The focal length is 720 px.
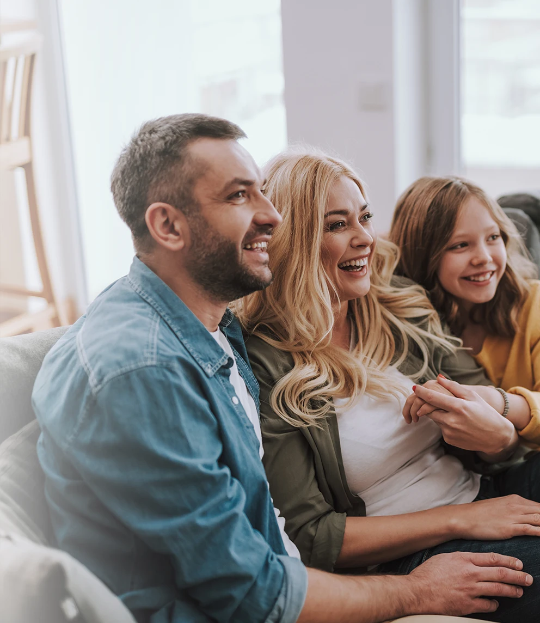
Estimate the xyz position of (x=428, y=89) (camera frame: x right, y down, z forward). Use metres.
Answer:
(0.69, -0.96, 3.12)

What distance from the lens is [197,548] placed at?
0.91 m

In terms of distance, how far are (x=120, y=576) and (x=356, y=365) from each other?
2.02 feet

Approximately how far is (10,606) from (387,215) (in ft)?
8.20

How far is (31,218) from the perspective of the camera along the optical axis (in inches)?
118

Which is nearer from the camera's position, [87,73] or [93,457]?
[93,457]

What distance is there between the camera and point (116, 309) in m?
1.01

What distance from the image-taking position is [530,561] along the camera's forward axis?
1216mm

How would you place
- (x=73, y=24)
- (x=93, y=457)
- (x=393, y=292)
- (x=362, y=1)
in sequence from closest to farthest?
(x=93, y=457)
(x=393, y=292)
(x=362, y=1)
(x=73, y=24)

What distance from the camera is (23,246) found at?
139 inches

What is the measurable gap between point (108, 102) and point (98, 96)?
0.06 metres

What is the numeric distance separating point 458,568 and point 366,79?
86.0 inches

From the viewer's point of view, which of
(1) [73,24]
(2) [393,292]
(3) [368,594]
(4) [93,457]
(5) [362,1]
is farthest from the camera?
(1) [73,24]

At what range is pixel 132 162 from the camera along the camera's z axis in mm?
1074

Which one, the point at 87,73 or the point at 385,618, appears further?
the point at 87,73

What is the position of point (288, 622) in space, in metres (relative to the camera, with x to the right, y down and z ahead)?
(0.02, 0.41, 0.96)

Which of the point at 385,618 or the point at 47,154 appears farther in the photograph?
the point at 47,154

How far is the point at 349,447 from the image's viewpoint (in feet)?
4.30

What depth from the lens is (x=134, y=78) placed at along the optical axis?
138 inches

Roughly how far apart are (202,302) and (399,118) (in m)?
2.06

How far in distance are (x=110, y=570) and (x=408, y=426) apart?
656 mm

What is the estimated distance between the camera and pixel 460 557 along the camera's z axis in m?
1.21

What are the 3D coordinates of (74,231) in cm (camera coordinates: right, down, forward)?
(-100, -41, 369)
